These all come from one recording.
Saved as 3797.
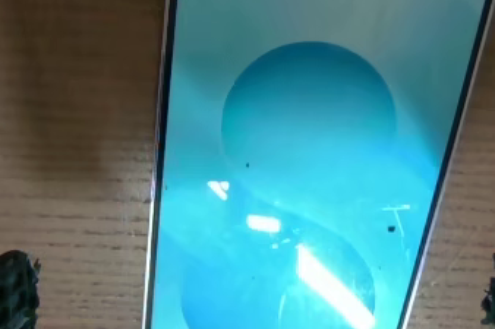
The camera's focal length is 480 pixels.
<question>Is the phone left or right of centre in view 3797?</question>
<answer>Right.</answer>
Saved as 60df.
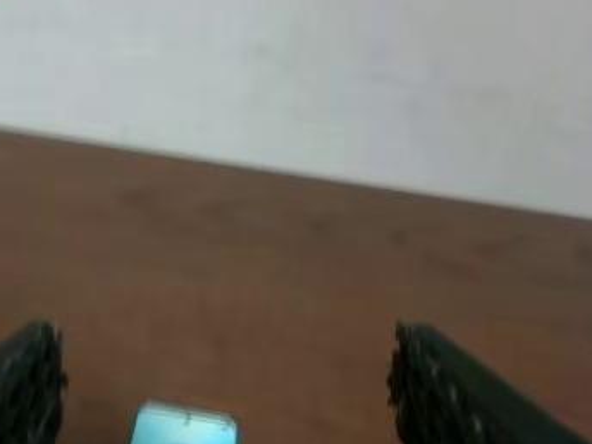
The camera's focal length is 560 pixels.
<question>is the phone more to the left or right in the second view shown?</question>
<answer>Left.</answer>
